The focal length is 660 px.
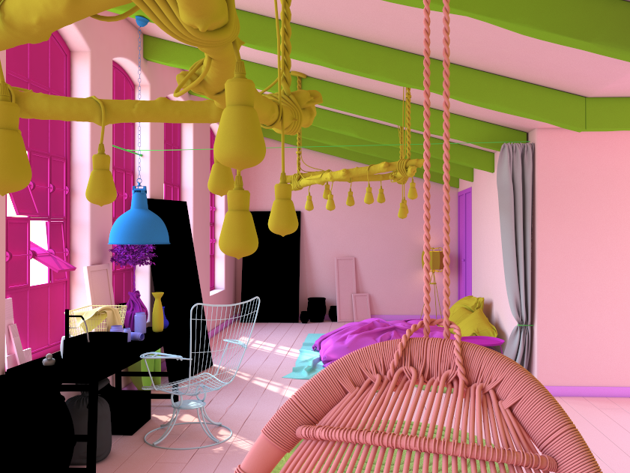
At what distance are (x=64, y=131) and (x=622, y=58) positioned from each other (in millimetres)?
4860

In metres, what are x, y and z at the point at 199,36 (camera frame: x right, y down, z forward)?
(-0.20, -0.35, 1.16)

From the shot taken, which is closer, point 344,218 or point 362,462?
point 362,462

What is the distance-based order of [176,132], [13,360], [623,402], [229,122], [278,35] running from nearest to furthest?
[229,122]
[278,35]
[13,360]
[623,402]
[176,132]

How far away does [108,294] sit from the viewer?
6581mm

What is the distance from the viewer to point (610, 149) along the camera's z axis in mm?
7151

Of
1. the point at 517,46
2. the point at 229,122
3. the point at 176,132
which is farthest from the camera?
the point at 176,132

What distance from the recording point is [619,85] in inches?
199

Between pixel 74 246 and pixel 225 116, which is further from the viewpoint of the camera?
pixel 74 246

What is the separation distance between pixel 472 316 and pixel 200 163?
190 inches

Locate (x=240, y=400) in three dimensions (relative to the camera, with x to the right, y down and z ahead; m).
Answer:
(-0.79, 1.75, 7.12)

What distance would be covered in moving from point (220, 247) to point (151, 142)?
684 centimetres

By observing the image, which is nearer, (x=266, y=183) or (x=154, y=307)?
(x=154, y=307)

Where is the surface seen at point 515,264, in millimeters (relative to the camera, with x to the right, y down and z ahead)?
(2225, 307, 7311)

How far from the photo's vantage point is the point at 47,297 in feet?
19.7

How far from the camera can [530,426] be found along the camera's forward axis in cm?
109

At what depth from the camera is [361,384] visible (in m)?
1.26

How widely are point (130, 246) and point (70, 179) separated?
85 centimetres

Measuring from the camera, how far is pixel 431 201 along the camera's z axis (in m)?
13.3

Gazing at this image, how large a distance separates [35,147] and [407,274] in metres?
8.80

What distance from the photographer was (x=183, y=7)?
1.07m

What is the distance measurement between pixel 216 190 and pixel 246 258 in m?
10.9

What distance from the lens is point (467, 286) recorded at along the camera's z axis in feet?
39.8
